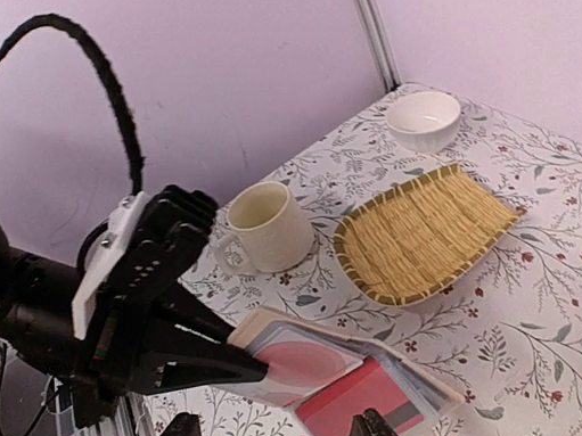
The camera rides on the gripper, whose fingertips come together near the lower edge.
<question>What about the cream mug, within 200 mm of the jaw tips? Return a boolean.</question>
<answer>False</answer>
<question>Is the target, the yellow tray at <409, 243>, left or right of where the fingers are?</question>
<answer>Right</answer>
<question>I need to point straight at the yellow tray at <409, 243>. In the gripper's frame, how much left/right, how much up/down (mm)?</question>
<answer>Right 170 mm, down 121 mm</answer>
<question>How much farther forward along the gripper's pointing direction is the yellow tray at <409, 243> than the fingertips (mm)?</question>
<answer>343 mm</answer>
